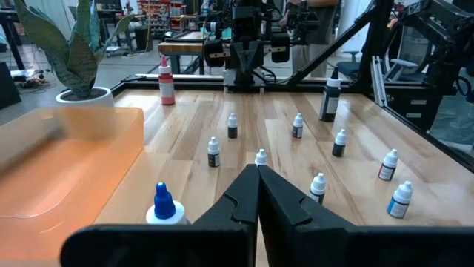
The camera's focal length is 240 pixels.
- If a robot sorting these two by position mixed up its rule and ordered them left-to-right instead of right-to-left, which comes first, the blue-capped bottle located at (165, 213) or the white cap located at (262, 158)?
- The blue-capped bottle.
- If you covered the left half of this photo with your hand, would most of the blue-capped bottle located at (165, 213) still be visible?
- No.
